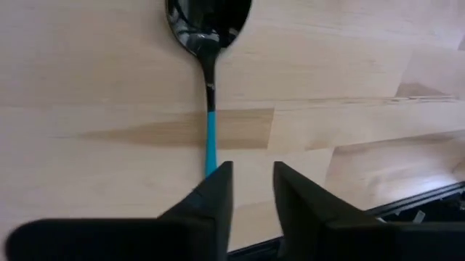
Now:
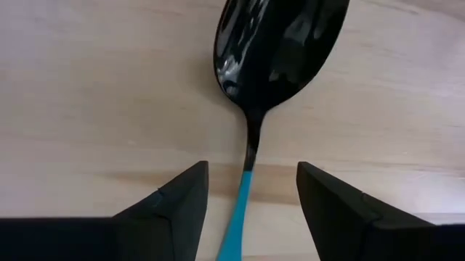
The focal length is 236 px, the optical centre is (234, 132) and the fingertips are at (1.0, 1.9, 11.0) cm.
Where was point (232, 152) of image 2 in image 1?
[193, 101]
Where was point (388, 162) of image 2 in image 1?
[322, 98]
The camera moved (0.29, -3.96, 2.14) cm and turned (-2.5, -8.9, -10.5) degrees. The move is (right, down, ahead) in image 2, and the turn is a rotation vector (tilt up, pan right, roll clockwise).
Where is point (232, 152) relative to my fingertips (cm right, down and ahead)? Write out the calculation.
Match in image 1: (193, 101)
Lens distortion: small
Without the rotation = (193, 101) rotated by (2.5, 8.9, 10.5) degrees = (237, 87)
Shift in y = 87 − 152 = -65 px
Pixels from centre = 87 − 132 = -45 px
Depth = (focal length × move down − pixels from centre × move ahead) / shift = (236 × (-3.96) − (-45) × 2.14) / (-65) = (-934.56 − (-96.3)) / (-65) = -838.26 / (-65) = 12.9 cm
Right of the camera = (x − centre x) × depth / focal length = (232 − 234) × 12.9 / 236 = -0.1 cm
Down from the camera = (y − centre y) × depth / focal length = (152 − 132) × 12.9 / 236 = 1.1 cm
From the fingertips = (right, down, depth) − fingertips = (-0.1, 1.1, 12.9) − (1.0, 1.9, 11.0) = (-1.1, -0.8, 1.9) cm
Between the fingers? no
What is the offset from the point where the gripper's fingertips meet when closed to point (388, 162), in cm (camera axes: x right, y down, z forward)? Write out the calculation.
Match in image 1: (322, 98)
Lens distortion: small
Without the rotation = (322, 98) rotated by (2.5, 8.9, 10.5) degrees = (374, 106)
Shift in y = 106 − 162 = -56 px
Pixels from centre = 106 − 132 = -26 px
Depth = (focal length × move down − pixels from centre × move ahead) / shift = (236 × (-3.96) − (-26) × 2.14) / (-56) = (-934.56 − (-55.64)) / (-56) = -878.92 / (-56) = 15.7 cm
Right of the camera ≈ 10.4 cm
Down from the camera ≈ 2.0 cm
From the fingertips = (right, down, depth) − fingertips = (10.4, 2.0, 15.7) − (1.0, 1.9, 11.0) = (9.4, 0.1, 4.7) cm
Between the fingers? no
